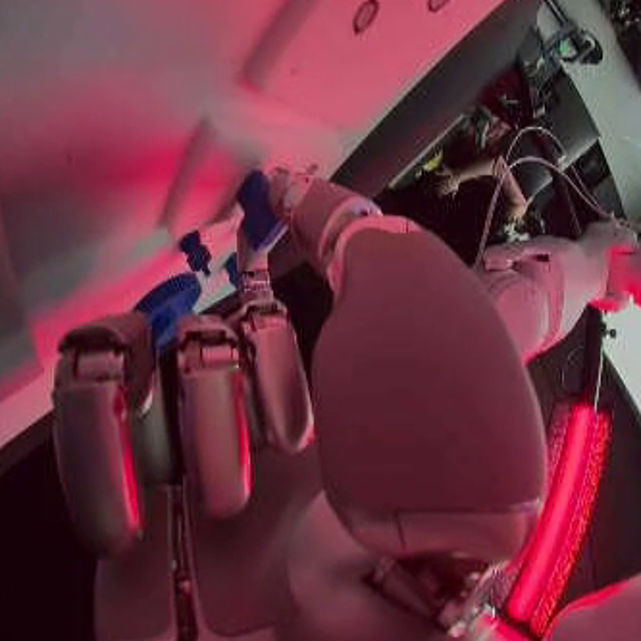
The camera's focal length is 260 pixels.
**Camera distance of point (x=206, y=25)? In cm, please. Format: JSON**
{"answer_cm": 4.4}

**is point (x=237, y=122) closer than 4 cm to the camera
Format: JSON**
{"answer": false}

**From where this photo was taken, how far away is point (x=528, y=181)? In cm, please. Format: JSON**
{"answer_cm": 98.1}

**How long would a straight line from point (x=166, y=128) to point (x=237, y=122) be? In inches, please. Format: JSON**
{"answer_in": 1.1}

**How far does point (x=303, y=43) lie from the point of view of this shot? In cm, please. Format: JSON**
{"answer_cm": 6.3}

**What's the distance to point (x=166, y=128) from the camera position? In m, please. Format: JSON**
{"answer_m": 0.062}

